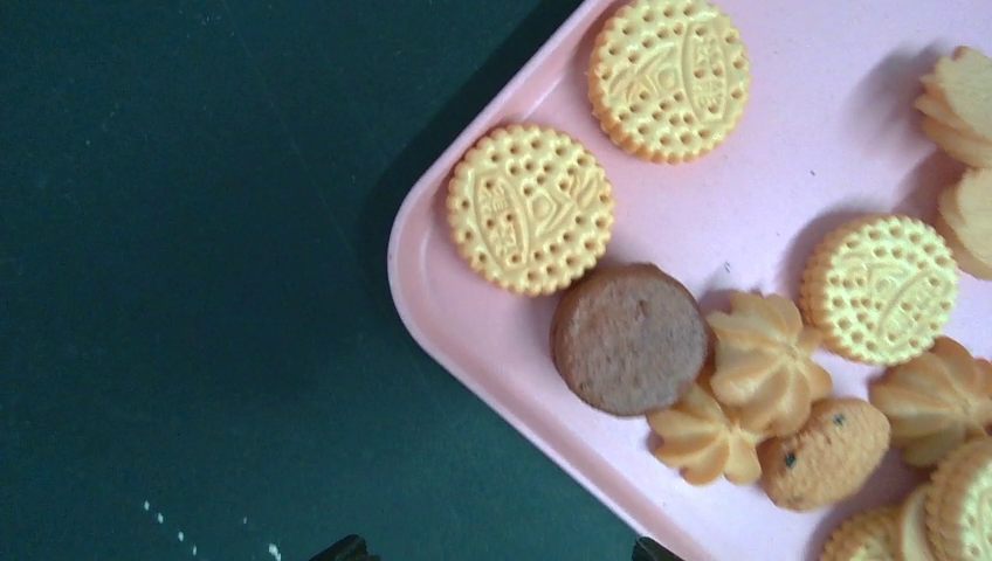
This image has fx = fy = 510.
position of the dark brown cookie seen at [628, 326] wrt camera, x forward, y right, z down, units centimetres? (14.2, 3.6, 1.2)
